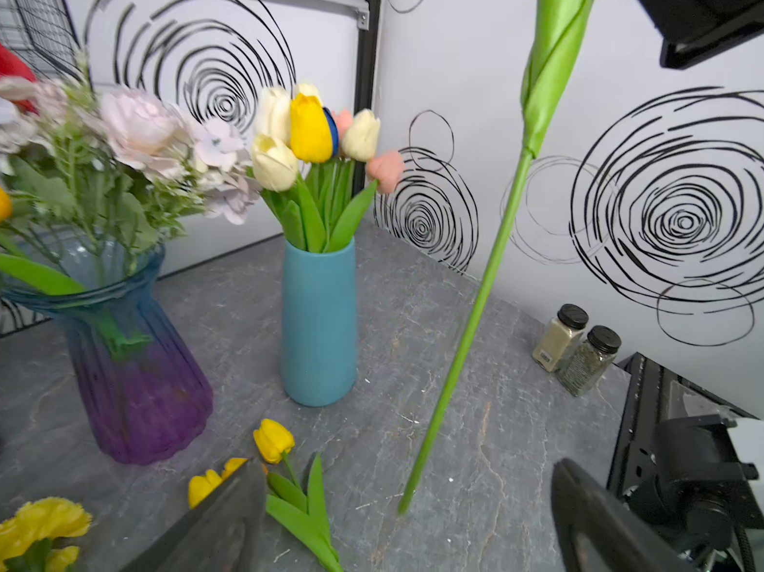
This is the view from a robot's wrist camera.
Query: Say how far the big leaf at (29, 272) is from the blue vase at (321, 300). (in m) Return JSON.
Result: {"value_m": 0.201}
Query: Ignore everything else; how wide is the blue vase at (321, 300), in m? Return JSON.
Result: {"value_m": 0.082}
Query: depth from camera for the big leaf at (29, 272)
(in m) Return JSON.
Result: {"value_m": 0.211}
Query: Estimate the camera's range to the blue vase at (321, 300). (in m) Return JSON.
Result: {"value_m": 0.336}
